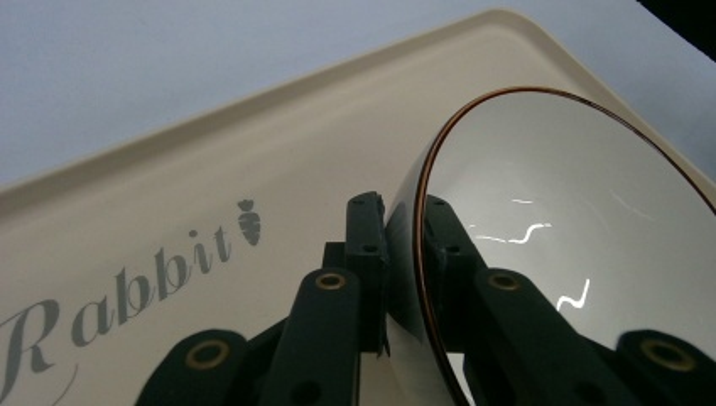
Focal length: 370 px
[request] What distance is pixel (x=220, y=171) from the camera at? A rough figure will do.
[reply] ~6 inches.
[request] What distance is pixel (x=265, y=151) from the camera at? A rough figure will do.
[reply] ~7 inches.
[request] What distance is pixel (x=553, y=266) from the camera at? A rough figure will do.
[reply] ~6 inches.
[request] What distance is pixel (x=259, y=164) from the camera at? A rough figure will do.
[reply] ~6 inches.
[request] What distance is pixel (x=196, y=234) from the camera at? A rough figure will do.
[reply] ~6 inches.
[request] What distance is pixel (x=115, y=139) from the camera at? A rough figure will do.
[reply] ~6 inches.
